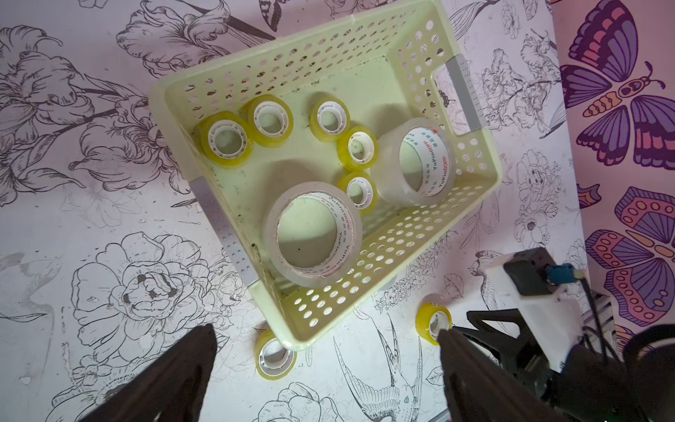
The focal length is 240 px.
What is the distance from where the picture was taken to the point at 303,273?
22.3 cm

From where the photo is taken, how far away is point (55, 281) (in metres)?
0.19

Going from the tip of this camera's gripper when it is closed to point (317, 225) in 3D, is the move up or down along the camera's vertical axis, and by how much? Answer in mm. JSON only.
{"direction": "up", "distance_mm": 30}

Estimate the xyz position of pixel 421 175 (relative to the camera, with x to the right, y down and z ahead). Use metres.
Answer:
(0.132, -0.041, 0.328)

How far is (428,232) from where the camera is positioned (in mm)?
237

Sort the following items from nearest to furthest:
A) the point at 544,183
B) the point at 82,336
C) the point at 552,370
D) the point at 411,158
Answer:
the point at 82,336
the point at 552,370
the point at 411,158
the point at 544,183

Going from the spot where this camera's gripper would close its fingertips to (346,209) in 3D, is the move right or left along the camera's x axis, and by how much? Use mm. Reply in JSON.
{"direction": "right", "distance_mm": 21}

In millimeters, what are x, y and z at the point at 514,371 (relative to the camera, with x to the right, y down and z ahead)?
(182, 148, 227)

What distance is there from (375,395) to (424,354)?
86 mm

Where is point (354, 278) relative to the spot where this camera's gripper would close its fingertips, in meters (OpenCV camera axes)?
(0.027, 0.015, 0.136)

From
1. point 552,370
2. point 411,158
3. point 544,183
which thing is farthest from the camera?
point 544,183

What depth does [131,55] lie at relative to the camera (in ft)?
0.72

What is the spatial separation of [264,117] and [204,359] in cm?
22.1

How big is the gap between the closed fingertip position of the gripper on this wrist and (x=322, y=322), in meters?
0.11

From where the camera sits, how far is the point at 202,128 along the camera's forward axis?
0.22m

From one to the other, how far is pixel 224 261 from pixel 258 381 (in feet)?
0.41

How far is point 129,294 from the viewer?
0.691ft

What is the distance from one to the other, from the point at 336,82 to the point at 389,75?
0.08m

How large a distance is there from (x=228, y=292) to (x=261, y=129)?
159 millimetres

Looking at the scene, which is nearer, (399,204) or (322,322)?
(322,322)

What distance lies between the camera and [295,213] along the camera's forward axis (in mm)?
264

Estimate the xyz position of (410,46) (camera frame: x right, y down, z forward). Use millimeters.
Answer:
(101, -181, 285)

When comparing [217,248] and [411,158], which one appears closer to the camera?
[217,248]

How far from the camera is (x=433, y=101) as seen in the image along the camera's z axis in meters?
0.29

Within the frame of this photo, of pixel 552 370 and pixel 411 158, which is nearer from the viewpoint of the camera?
pixel 552 370

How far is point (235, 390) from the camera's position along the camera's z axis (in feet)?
0.78
